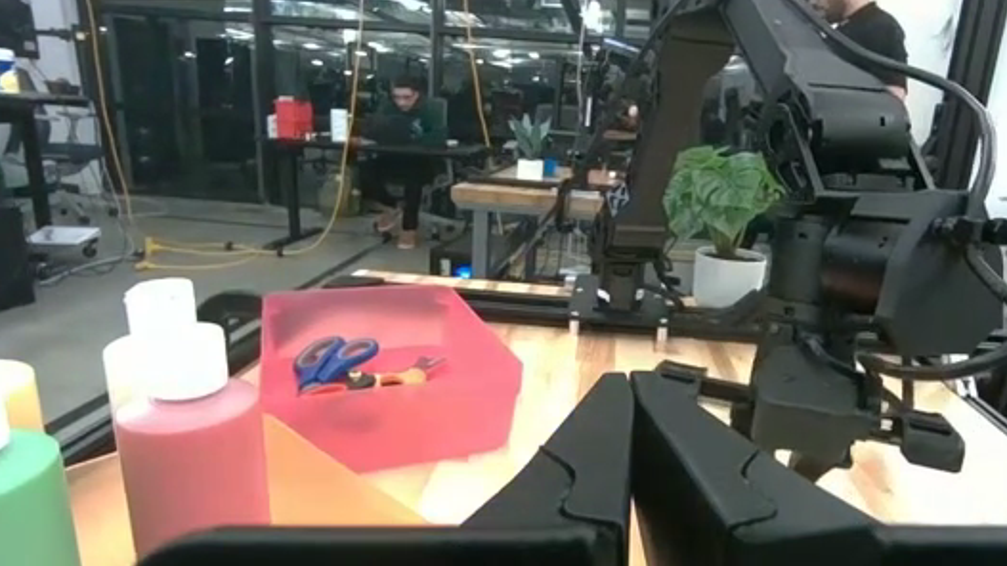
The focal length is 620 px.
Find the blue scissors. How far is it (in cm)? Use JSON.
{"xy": [335, 354], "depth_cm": 59.4}
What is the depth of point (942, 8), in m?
3.456
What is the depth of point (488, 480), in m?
0.448
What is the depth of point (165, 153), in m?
4.388
